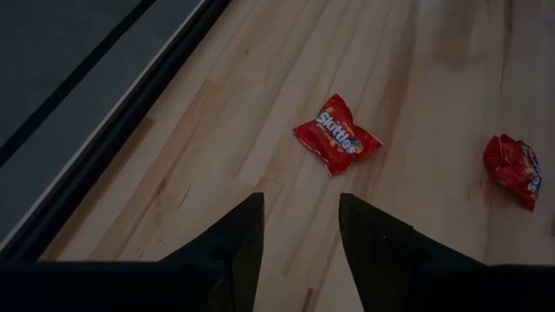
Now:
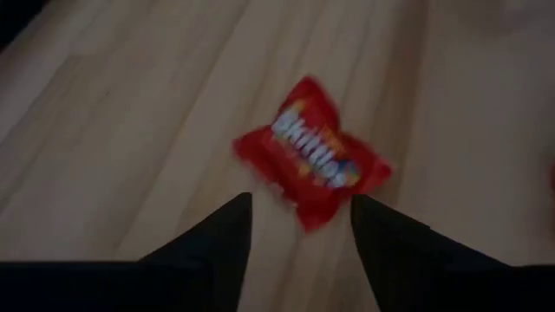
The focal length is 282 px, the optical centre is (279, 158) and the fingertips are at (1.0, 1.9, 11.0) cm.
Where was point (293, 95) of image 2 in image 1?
[327, 104]
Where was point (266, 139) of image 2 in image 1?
[313, 127]
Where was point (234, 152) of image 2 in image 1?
[294, 134]
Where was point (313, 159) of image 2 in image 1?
[337, 137]
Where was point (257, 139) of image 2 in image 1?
[308, 127]
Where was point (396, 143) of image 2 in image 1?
[387, 131]
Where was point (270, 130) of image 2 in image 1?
[315, 121]
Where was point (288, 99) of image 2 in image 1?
[324, 106]
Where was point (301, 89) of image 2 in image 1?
[331, 101]
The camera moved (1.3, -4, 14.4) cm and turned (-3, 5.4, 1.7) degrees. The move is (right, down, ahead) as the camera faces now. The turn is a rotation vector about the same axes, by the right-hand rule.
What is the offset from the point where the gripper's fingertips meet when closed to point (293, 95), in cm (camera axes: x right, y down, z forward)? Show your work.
In image 1: (327, 104)
Lens distortion: small
With the camera's turn undone = (327, 104) rotated by (3, -5.4, -1.7) degrees = (299, 88)
Parallax in y = 88 - 95 = -7 px, too small to triangulate
Depth by eye ≈ 17.5 cm
Right of the camera = (x - centre x) × depth / focal length = (293 - 279) × 17.5 / 282 = 0.9 cm
Down from the camera = (y - centre y) × depth / focal length = (95 - 158) × 17.5 / 282 = -3.9 cm
Offset = (right, down, depth) - fingertips = (0.9, -3.9, 17.5) - (1.0, 1.9, 11.0) = (-0.1, -5.8, 6.5) cm
Would the fingertips close on that exact spot? no
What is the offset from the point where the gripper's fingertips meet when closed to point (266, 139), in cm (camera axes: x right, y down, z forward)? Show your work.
In image 1: (313, 127)
Lens distortion: small
With the camera's turn undone = (313, 127) rotated by (3, -5.4, -1.7) degrees = (285, 112)
Parallax in y = 112 - 139 = -27 px
Pixels from centre = 112 - 158 = -46 px
Depth = (focal length × move down - pixels from centre × move ahead) / parallax = (282 × (-4) - (-46) × 14.4) / (-27) = (-1128 - (-662.4)) / (-27) = -465.6 / (-27) = 17.2 cm
Right of the camera = (x - centre x) × depth / focal length = (266 - 279) × 17.2 / 282 = -0.8 cm
Down from the camera = (y - centre y) × depth / focal length = (139 - 158) × 17.2 / 282 = -1.2 cm
Offset = (right, down, depth) - fingertips = (-0.8, -1.2, 17.2) - (1.0, 1.9, 11.0) = (-1.8, -3.1, 6.2) cm
Would the fingertips close on that exact spot? no
